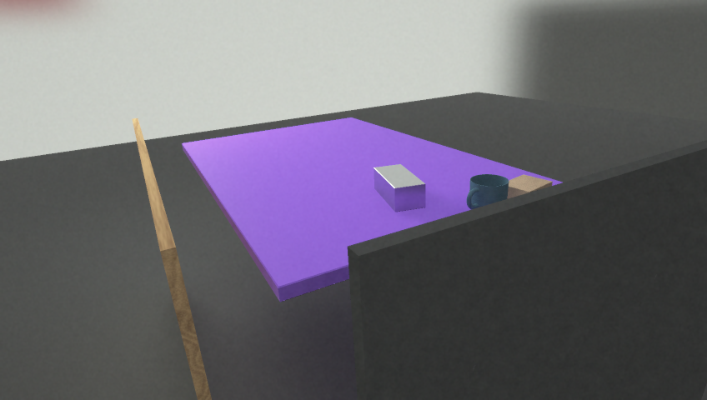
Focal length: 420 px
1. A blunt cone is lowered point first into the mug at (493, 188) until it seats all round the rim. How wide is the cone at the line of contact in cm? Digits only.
7.8
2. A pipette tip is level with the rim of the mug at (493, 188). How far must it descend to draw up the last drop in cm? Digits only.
5.6
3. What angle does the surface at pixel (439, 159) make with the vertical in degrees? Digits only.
90
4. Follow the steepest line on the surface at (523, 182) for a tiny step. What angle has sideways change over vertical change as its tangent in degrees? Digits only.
90
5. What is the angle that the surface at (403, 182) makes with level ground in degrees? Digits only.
1
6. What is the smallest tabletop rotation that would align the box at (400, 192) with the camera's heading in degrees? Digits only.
13
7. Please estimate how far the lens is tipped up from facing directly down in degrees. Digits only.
68
